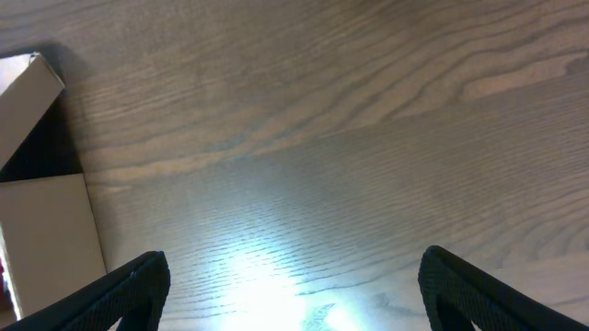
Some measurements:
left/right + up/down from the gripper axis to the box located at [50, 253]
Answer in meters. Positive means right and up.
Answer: -0.228, -0.120
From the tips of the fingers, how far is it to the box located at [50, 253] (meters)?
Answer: 0.296
